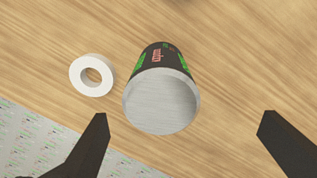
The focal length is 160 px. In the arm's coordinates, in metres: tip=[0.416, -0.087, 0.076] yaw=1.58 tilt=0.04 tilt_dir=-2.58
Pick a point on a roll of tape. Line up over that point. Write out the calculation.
Roll of tape: at (84, 82)
Going straight down, the gripper lands at: (180, 105)
Error right in the image ≈ -0.130 m
Error up in the image ≈ -0.026 m (as if seen from straight overhead; perspective puts the point's pixel above the landing spot)
Image right, in the arm's axes = (cos(yaw), sin(yaw)) = (cos(1.58), sin(1.58)) = (-0.009, 1.000)
Image up, in the arm's axes = (-sin(yaw), cos(yaw)) = (-1.000, -0.009)
Move = error right × image right + error up × image up = -0.130 × (-0.009, 1.000) + (-0.026) × (-1.000, -0.009) = (0.027, -0.130) m
New position = tip + move = (0.416, -0.087) + (0.027, -0.130) = (0.443, -0.217) m
Length of the move = √(0.027² + (-0.130)²) = 0.133 m
Lined up to begin with (within 0.02 m)? 0.133 ≥ 0.02, so no
